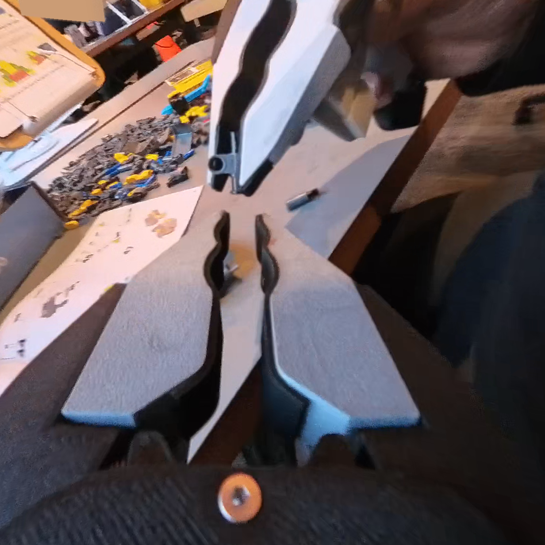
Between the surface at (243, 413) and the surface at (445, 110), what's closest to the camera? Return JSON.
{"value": "surface at (243, 413)"}
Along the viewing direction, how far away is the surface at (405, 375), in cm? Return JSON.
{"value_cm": 7.6}
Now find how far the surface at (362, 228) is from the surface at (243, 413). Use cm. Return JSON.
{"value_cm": 13.6}
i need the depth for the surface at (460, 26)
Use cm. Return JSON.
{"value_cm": 17.5}
